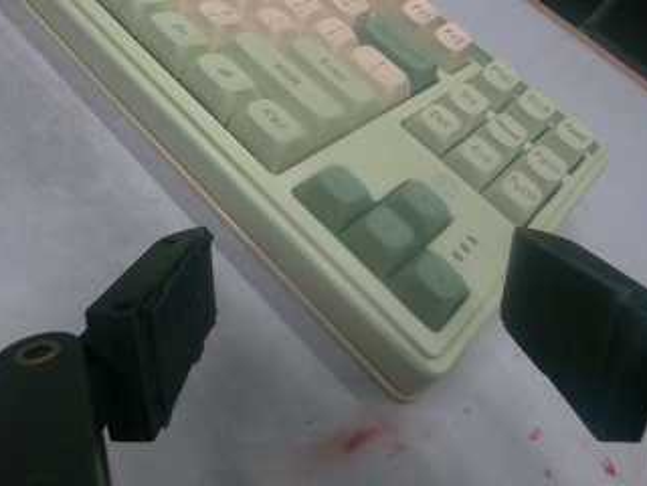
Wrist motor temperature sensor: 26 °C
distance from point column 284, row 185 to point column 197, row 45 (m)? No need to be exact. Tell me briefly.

Around 0.06 m.

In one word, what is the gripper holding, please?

Nothing

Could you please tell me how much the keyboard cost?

I'm afraid I can't tell the keyboard's price from a photo.

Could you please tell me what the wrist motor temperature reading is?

26 °C

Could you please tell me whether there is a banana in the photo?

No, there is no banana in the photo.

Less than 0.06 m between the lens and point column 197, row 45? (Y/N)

N

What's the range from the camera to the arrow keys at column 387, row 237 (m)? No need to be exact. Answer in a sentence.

The camera is 0.12 m from the arrow keys at column 387, row 237.

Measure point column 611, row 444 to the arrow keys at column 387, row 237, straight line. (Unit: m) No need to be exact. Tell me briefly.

It's about 0.11 m.

